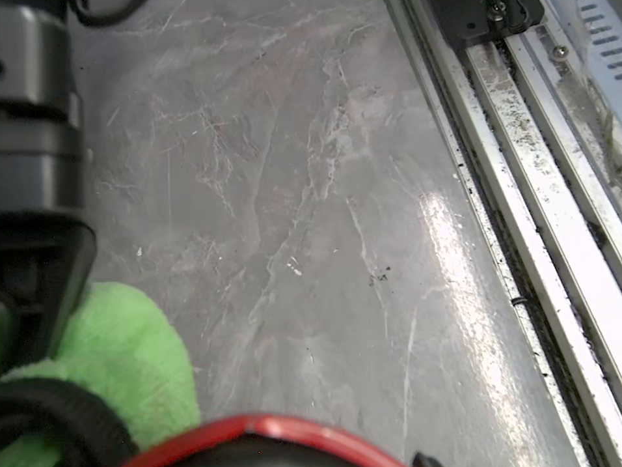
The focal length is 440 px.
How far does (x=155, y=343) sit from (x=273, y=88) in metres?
0.283

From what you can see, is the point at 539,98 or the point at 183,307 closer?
the point at 183,307

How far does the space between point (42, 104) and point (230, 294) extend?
9.15 inches

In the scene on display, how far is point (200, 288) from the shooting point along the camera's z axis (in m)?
0.294

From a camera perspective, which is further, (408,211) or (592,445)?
(408,211)

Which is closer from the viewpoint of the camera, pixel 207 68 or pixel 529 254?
pixel 529 254

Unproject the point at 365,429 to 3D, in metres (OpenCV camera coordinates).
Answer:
(0.029, 0.105, 0.255)

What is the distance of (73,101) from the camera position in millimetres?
74

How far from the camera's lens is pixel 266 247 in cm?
30.1

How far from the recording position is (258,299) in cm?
28.8

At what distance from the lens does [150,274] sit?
0.985ft

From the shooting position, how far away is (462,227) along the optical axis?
0.975 feet

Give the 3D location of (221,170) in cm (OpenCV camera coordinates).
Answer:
(-7.0, -4.5, 32.9)

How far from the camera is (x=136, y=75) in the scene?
373mm

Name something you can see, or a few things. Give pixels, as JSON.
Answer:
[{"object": "green cloth", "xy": [135, 355]}, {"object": "red thermos", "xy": [311, 438]}]

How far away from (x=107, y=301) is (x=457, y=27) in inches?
12.96

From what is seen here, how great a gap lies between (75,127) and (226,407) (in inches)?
8.75

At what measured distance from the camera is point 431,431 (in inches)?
9.94
